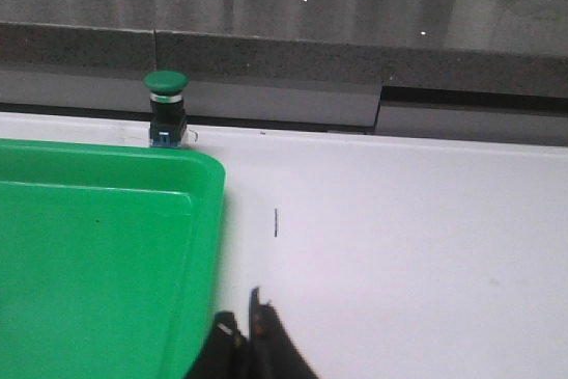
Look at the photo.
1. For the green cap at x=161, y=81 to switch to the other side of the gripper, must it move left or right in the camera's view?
Right
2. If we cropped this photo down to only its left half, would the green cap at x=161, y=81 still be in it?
Yes
